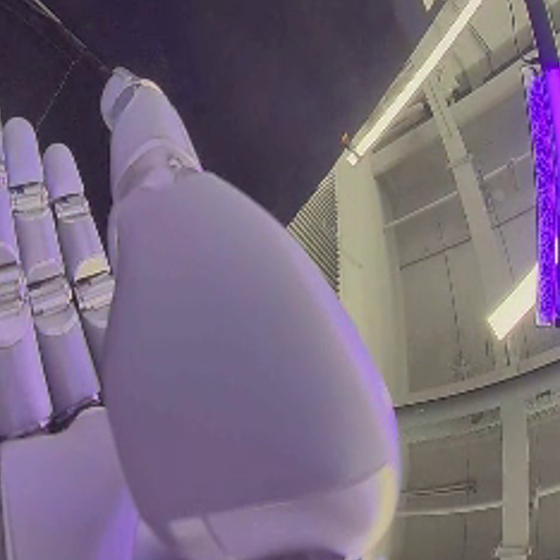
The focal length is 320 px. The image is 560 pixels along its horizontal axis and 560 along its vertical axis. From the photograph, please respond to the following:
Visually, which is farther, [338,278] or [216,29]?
[338,278]

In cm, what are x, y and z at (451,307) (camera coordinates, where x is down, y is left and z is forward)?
(25.5, -167.3, 307.2)

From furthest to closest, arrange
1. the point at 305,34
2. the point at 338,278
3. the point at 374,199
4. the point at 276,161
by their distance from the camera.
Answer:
the point at 374,199, the point at 338,278, the point at 276,161, the point at 305,34

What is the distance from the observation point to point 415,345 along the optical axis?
3.211 meters

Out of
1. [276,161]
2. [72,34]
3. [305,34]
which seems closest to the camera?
[72,34]

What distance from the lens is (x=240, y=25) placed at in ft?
2.882

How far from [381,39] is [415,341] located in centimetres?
264.8

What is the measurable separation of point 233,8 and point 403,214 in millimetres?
3079

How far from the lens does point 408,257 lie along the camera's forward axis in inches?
136.12

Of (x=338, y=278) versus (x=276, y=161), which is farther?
(x=338, y=278)

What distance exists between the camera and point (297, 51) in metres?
0.982

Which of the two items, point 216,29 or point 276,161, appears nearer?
point 216,29

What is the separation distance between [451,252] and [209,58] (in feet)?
9.887

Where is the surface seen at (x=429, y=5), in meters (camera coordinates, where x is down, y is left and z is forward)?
(-0.765, -0.634, 1.025)

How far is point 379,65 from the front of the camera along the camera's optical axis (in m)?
1.096

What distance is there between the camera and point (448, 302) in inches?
122.17

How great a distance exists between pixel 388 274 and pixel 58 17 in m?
3.180

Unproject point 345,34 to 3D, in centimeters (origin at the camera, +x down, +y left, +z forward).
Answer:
(-64.7, -26.9, 99.8)

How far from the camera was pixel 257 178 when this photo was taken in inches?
46.81

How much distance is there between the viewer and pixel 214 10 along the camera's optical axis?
32.64 inches

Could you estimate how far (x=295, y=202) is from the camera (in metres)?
1.293

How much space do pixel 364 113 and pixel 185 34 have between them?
699mm

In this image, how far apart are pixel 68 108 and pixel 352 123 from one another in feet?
3.268
